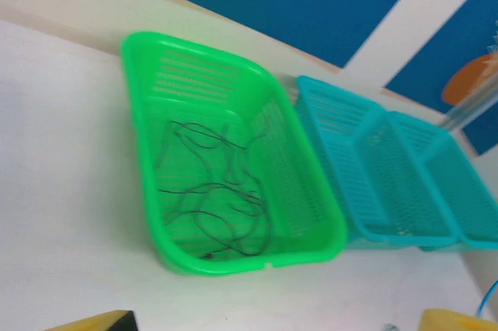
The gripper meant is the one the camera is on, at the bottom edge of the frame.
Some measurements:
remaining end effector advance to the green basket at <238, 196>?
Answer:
0.396 m
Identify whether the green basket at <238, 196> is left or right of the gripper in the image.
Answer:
left
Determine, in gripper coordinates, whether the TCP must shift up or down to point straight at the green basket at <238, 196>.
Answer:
down
